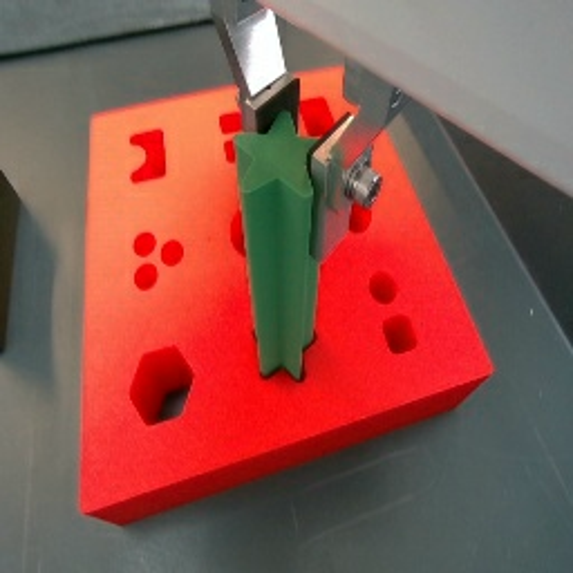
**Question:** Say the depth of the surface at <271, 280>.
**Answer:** About 6.0 in from the camera.

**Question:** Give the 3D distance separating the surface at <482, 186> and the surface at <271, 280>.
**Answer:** About 10.4 in, straight-line.

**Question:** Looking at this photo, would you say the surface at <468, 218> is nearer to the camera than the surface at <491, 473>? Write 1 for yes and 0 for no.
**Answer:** 0

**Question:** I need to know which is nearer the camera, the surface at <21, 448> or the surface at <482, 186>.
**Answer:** That's the surface at <21, 448>.

